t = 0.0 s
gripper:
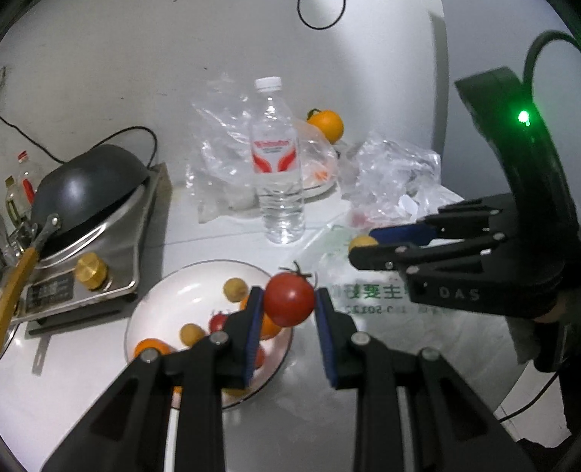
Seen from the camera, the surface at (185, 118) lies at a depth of 49.1 cm.
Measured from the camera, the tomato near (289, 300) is 10.8 cm away.
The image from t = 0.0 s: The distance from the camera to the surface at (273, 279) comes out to 11.7 cm.
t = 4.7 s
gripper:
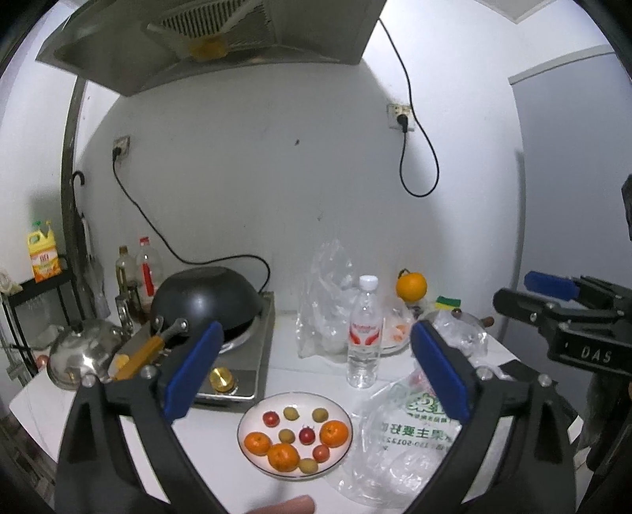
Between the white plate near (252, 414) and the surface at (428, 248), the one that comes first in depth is the white plate near (252, 414).
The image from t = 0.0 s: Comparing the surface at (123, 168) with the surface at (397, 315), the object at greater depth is the surface at (123, 168).
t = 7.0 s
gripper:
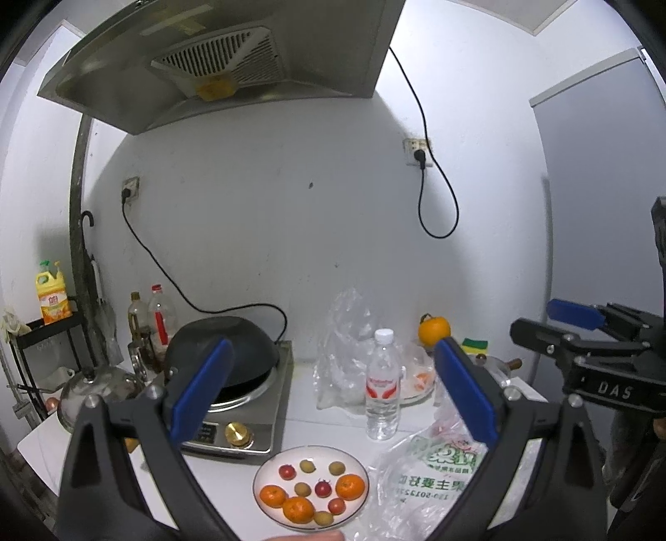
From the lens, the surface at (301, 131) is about 68.6 cm away.
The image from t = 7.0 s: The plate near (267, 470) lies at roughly 31.3 cm from the camera.
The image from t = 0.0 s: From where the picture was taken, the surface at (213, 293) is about 25.7 cm away.
